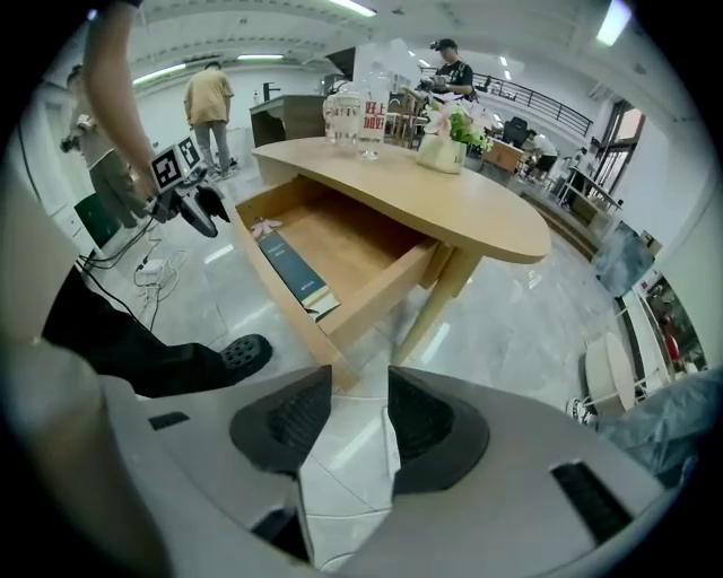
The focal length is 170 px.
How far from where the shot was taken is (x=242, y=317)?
0.544 meters

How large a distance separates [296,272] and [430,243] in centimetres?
18.6

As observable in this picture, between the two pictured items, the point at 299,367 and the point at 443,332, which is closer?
the point at 299,367

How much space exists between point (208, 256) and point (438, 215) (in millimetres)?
1069

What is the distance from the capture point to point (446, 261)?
23.1 centimetres

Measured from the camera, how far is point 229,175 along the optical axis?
166.5 centimetres

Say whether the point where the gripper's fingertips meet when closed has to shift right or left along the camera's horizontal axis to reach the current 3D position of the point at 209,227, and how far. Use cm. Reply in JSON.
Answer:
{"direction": "left", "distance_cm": 27.0}

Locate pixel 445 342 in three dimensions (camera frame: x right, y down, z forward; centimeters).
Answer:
(29.5, 20.2, 54.8)

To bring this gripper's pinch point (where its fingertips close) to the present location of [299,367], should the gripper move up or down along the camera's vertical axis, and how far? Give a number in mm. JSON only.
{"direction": "down", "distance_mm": 193}

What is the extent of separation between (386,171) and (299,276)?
0.243m

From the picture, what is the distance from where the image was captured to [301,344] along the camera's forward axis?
0.510 metres

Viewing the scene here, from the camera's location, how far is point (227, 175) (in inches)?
65.94

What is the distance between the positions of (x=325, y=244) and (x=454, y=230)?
8.41 inches

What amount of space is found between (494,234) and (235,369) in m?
0.612

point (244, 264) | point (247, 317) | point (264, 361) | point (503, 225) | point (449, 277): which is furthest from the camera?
point (244, 264)

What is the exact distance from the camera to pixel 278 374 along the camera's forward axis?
1.458 feet

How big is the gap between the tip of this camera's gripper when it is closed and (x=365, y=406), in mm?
414

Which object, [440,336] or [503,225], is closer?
[503,225]

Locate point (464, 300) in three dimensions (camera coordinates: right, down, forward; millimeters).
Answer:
(446, 68, 672)

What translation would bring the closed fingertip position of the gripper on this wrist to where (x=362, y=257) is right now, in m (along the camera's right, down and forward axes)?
(0.008, -0.098, 0.173)

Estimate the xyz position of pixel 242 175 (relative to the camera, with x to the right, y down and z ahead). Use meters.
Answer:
(-1.466, -1.351, 1.634)

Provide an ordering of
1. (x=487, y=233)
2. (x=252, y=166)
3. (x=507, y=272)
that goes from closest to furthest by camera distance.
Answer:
(x=487, y=233)
(x=507, y=272)
(x=252, y=166)

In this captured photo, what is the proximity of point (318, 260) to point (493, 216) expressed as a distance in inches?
11.04

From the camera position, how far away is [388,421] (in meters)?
0.370

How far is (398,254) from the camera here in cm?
28.3

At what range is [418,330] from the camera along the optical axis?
0.358m
